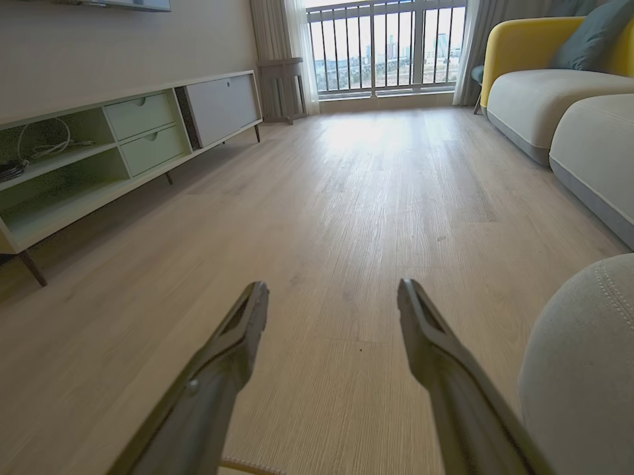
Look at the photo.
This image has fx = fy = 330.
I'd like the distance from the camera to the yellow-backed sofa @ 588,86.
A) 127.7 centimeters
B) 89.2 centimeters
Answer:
A) 127.7 centimeters
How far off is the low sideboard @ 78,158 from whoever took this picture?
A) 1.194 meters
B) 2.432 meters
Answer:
A) 1.194 meters
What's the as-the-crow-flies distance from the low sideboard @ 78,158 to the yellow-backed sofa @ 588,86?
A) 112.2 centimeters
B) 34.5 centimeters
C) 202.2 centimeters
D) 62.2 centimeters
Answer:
C) 202.2 centimeters
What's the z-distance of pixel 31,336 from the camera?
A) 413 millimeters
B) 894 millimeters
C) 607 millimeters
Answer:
B) 894 millimeters
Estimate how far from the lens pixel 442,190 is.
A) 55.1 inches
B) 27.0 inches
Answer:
A) 55.1 inches
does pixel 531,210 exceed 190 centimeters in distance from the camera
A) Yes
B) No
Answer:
B) No
